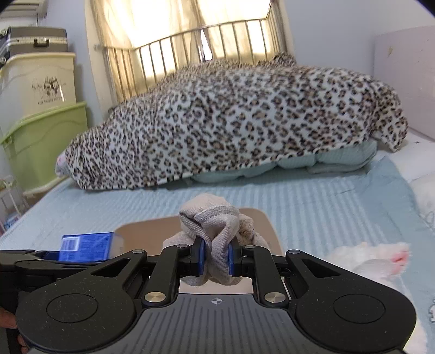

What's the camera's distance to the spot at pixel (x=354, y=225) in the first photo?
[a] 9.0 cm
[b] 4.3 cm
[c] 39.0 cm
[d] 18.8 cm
c
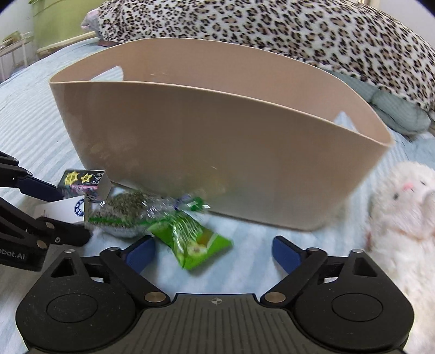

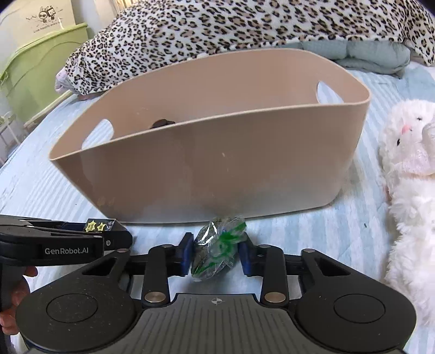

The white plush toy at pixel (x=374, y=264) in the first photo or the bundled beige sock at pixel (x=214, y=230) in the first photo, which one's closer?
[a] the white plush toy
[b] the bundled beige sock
b
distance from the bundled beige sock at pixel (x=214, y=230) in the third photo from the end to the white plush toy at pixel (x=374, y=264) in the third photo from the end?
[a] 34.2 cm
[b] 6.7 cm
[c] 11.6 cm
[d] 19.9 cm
d
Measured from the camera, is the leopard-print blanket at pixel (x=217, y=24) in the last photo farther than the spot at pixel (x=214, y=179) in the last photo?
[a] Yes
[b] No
a
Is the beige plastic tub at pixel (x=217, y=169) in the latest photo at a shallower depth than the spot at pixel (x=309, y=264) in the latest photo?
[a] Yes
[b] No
b
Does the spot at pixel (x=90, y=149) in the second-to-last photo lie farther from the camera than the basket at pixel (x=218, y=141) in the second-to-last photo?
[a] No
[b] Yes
b
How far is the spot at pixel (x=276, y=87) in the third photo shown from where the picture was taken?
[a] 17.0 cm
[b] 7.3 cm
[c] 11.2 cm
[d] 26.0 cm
d
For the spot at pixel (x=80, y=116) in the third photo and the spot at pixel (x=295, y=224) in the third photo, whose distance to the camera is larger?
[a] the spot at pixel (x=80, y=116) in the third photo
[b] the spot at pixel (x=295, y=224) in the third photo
a
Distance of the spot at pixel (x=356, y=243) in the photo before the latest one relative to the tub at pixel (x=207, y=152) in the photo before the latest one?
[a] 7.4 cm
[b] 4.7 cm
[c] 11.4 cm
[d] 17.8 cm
d
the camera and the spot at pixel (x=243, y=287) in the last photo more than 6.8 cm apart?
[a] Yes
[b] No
a
